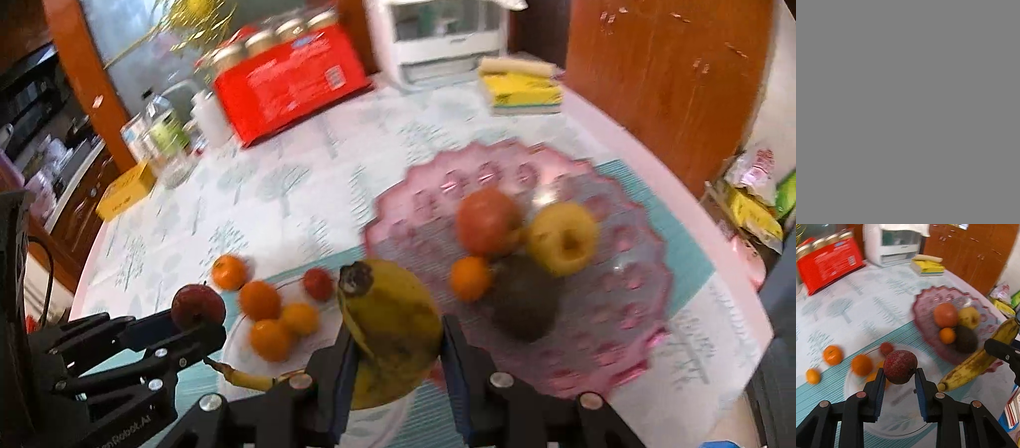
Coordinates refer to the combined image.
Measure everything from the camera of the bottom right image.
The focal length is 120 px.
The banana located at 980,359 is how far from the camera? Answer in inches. Somewhere near 5.2 inches.
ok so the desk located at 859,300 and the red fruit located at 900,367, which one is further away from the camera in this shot The desk is the farther one.
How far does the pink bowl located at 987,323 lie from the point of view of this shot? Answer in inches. It's roughly 12.1 inches from the lens.
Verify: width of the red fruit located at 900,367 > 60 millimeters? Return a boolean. false
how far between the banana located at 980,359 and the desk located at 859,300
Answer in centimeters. It's about 35.9 centimeters.
